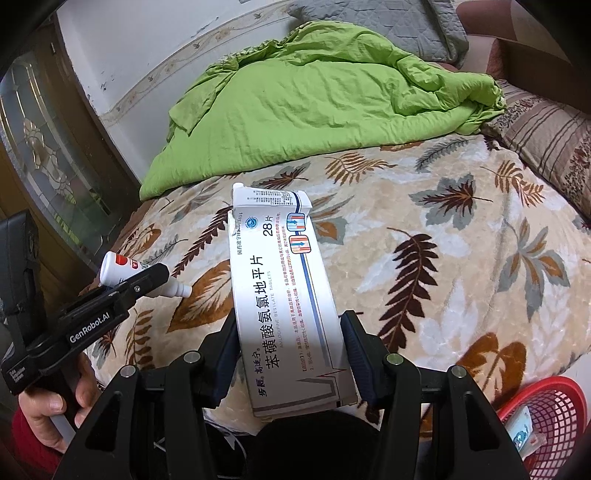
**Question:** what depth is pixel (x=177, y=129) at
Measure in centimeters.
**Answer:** 67.1 cm

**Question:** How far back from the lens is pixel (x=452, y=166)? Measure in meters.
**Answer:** 0.349 m

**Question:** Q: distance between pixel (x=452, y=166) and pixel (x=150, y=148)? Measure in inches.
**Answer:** 54.2 in

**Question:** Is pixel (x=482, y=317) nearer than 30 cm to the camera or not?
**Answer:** yes

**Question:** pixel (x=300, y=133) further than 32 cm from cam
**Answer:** yes

